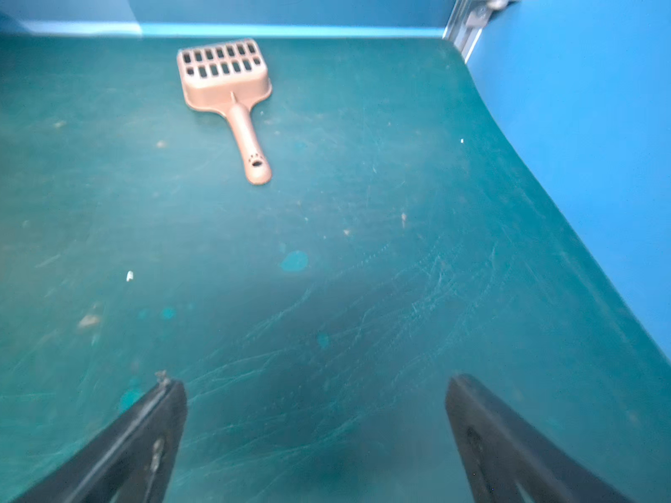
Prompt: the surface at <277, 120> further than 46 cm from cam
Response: no

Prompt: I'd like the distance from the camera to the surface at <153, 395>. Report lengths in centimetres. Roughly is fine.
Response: 8

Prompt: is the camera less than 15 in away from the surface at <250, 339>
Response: yes

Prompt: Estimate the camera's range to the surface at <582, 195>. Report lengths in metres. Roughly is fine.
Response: 0.29

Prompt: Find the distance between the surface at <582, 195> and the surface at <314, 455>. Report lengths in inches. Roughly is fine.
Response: 12

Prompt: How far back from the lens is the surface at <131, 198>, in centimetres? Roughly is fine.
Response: 21

